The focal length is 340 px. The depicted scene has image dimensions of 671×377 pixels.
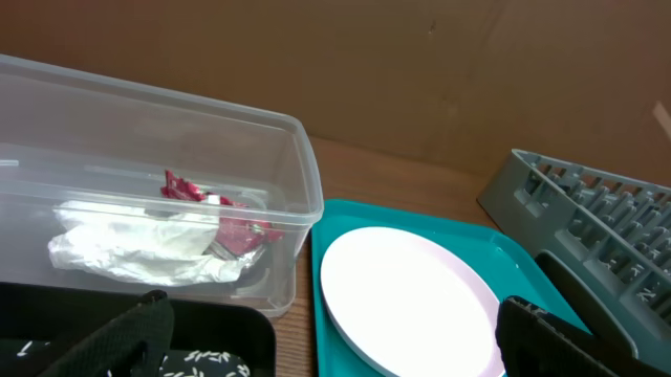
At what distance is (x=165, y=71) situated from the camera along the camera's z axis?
537 mm

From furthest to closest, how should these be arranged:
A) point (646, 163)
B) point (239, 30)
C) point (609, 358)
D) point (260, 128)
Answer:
point (646, 163)
point (239, 30)
point (260, 128)
point (609, 358)

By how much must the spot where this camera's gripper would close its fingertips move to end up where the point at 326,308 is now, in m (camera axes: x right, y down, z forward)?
(-0.008, 0.071, 0.203)

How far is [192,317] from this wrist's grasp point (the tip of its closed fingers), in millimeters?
168

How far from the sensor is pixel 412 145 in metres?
0.648

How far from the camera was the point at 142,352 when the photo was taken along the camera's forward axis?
82 millimetres

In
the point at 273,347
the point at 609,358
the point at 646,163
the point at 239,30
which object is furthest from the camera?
the point at 646,163

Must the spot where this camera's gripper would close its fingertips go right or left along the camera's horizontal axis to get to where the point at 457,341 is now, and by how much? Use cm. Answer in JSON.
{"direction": "right", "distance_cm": 11.0}

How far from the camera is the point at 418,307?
32.7 centimetres

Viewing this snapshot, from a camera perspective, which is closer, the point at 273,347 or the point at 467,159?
the point at 273,347

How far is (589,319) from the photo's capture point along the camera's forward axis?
1.245 feet

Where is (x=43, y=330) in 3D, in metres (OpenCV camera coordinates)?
(-0.183, 0.088, 0.211)

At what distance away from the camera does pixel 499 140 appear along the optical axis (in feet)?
2.171

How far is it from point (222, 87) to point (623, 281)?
596 mm

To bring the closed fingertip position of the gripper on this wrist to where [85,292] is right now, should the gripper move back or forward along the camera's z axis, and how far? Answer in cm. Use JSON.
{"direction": "forward", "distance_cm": 10.9}

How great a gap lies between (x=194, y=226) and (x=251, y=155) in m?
0.139

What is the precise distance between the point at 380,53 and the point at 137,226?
446 millimetres

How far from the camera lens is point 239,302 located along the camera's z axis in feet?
0.904

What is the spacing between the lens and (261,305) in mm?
280

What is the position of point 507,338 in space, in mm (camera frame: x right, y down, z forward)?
(46, 40, 90)

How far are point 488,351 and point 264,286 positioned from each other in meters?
0.207

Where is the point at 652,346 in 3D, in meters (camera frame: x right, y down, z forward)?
(0.304, 0.151, 0.325)

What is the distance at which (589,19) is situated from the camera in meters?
0.556

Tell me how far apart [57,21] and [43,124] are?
271mm

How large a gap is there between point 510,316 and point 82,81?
382mm

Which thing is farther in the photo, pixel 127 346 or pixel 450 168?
pixel 450 168
